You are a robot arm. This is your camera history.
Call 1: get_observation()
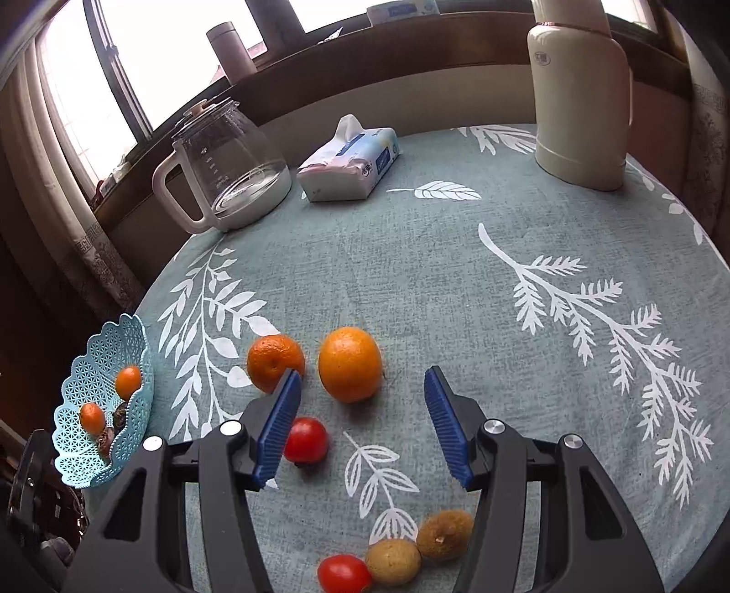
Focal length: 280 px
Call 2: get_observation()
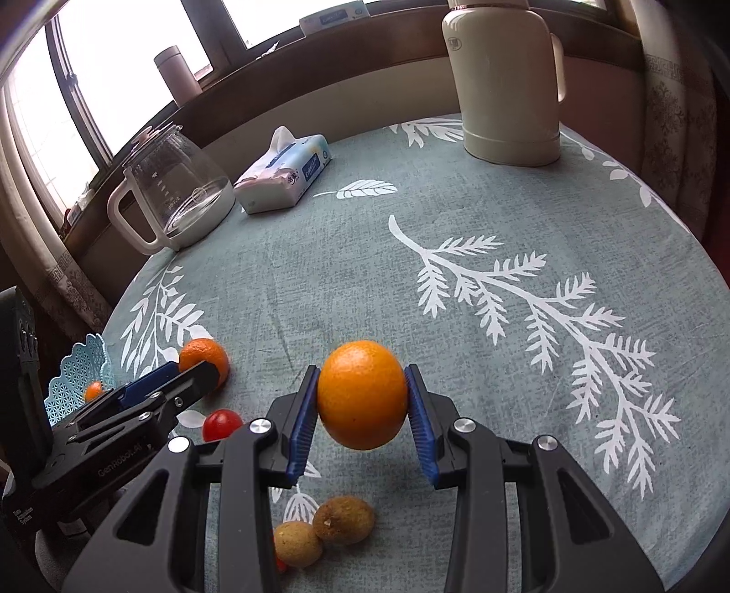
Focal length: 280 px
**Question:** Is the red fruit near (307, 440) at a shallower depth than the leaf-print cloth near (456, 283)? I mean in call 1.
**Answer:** Yes

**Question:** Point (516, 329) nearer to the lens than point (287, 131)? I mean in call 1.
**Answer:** Yes

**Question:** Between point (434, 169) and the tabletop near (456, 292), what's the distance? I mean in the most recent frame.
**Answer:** Approx. 17.3 cm

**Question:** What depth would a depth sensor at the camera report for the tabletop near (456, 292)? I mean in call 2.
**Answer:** Approx. 17.2 cm

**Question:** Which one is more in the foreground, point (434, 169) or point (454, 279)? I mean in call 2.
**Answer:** Point (454, 279)

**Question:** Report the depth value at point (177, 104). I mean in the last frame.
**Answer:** Approx. 40.4 cm

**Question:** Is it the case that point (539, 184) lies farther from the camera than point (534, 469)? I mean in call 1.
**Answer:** Yes

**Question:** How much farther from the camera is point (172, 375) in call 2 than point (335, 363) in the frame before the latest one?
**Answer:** 2.5 cm

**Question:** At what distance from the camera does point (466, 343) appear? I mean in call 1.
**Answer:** Approx. 16.6 cm

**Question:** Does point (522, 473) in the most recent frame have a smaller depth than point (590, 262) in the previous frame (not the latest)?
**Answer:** Yes

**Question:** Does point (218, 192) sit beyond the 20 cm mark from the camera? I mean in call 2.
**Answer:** Yes

